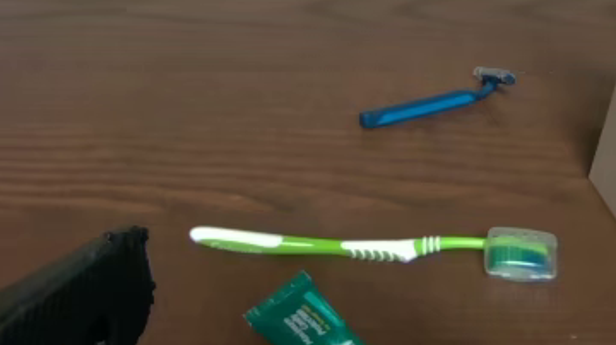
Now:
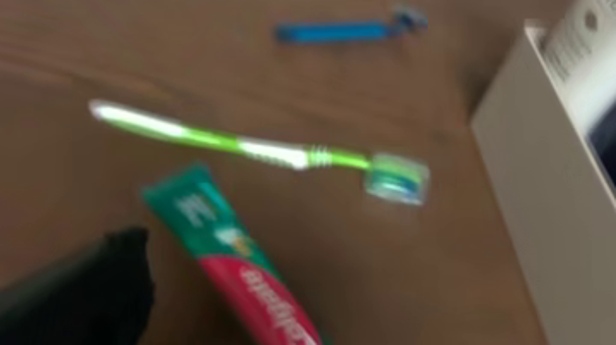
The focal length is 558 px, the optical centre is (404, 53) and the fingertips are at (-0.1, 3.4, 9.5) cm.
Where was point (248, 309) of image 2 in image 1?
out of view
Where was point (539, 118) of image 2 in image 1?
out of view
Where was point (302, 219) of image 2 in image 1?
[420, 317]
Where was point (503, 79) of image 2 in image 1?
[613, 114]
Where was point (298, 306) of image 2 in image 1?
out of view
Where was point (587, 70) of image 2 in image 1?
out of view
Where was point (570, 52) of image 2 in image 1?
out of view
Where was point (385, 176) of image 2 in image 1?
[506, 252]
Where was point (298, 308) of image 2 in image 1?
out of view
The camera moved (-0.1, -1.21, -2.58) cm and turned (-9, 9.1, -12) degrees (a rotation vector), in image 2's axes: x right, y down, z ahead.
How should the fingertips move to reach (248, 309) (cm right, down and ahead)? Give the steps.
Same point in image 1: out of view, so can't triangulate
Estimated depth ≈ 24.5 cm
Right of the camera ≈ -6.9 cm
Down from the camera ≈ 11.4 cm
From the fingertips = (right, down, depth) − fingertips = (-6.9, 11.4, 24.5) − (-0.1, 3.4, 9.5) = (-6.8, 8.0, 15.0) cm
Would the fingertips close on that exact spot? no
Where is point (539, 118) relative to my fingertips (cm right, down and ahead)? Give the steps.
Same point in image 1: out of view, so can't triangulate
Estimated depth ≈ 31.1 cm
Right of the camera = (x − centre x) × depth / focal length = (539 − 404) × 31.1 / 558 = 7.5 cm
Down from the camera = (y − centre y) × depth / focal length = (118 − 53) × 31.1 / 558 = 3.6 cm
From the fingertips = (right, down, depth) − fingertips = (7.5, 3.6, 31.1) − (-0.1, 3.4, 9.5) = (7.6, 0.2, 21.6) cm
Would the fingertips close on that exact spot? no
